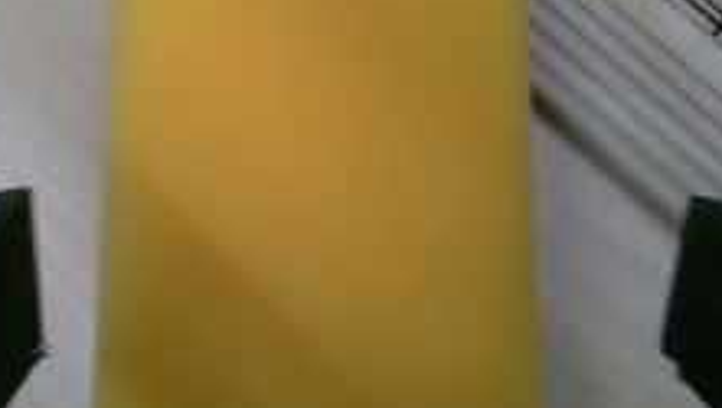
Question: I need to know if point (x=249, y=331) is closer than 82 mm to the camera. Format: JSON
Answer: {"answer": false}

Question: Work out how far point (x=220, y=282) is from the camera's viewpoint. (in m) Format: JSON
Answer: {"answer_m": 0.109}

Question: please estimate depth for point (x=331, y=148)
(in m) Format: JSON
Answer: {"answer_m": 0.112}

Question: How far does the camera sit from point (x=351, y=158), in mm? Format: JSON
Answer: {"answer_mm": 112}

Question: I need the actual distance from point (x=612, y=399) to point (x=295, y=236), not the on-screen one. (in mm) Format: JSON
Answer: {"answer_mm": 72}

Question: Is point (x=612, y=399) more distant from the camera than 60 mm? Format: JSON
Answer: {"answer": true}

